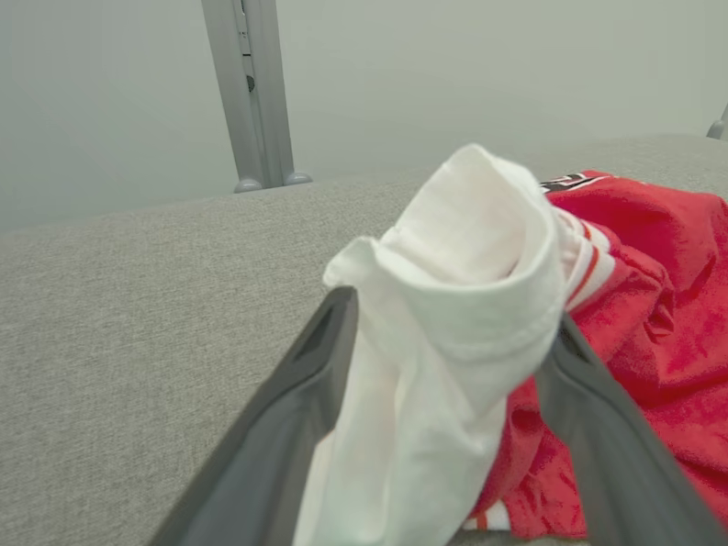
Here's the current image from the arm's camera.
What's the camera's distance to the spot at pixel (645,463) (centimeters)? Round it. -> Approximately 6 cm.
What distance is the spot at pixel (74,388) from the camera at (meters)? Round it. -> Approximately 0.20 m.
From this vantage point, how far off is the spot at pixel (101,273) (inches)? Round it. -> Approximately 10 in.
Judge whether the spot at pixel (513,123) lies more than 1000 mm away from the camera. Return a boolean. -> False
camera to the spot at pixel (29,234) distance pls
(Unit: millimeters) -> Approximately 312 mm.
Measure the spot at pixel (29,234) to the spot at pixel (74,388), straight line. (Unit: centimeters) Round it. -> Approximately 17 cm.
